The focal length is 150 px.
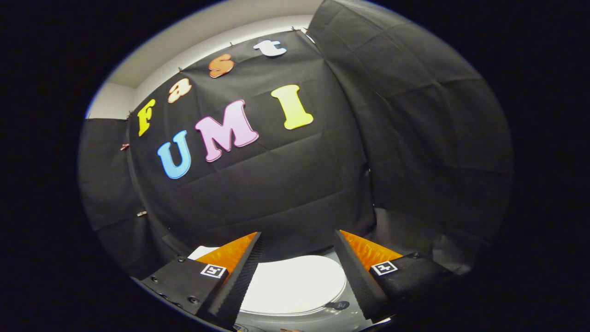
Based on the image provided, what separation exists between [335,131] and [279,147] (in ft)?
1.055

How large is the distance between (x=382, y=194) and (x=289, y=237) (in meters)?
0.636

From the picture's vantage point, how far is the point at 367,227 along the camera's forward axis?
0.934 metres

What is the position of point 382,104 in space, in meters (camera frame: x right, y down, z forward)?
(0.389, -0.366, 0.563)

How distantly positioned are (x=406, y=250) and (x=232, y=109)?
1.403 m

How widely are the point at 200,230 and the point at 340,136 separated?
46.54 inches

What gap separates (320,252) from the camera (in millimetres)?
945

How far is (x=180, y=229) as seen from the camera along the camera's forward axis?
842 millimetres

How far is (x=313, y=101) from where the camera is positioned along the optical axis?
2.489ft

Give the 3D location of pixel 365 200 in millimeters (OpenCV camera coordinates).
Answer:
(419, 204, 884)

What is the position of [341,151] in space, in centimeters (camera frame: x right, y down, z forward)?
(23.1, -13.5, 80.3)

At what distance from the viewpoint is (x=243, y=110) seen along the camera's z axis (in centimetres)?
75.8

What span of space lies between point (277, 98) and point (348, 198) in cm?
78.2

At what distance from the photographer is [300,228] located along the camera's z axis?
2.782 feet

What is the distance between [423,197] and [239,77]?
129.4 centimetres

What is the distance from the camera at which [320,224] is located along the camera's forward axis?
2.801 ft

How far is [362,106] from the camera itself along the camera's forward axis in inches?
27.04

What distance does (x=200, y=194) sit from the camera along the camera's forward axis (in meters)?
0.801
